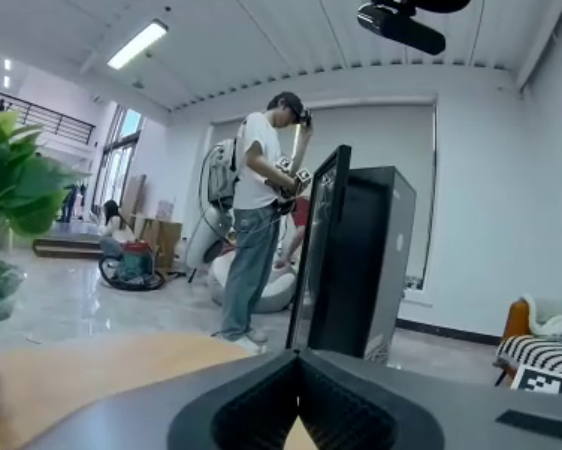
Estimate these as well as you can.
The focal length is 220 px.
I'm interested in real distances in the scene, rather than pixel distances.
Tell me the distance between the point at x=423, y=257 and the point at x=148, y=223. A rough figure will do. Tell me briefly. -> Close to 3.2 m.
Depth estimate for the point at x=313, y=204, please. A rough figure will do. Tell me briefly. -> I'd estimate 1.1 m.
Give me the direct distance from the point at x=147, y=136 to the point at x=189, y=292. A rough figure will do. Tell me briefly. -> It comes to 3.9 m.
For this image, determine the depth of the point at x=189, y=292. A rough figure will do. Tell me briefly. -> About 2.2 m.
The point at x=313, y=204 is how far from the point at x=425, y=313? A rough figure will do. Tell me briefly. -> My estimate is 1.8 m.
